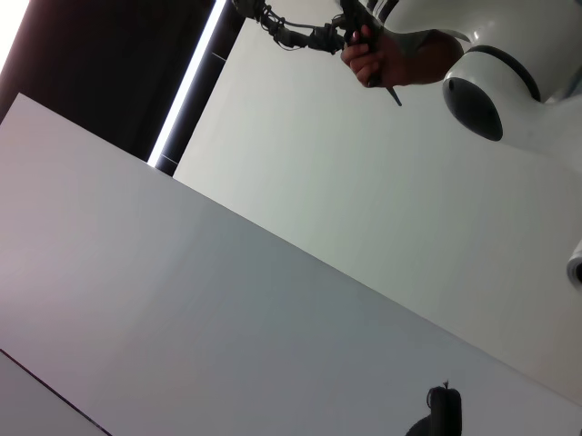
greater camera distance (pixel [256, 186], pixel [444, 284]):
pixel [256, 186]
greater camera distance (pixel [240, 246], the pale wall near [364, 227]):
pale wall near [364, 227]
greater camera distance (pixel [162, 77], pixel [452, 132]):
pixel [162, 77]
greater camera distance (pixel [388, 405], pixel [14, 165]):
pixel [14, 165]
true distance the pale wall near [364, 227] to pixel [240, 246] (m):
1.06
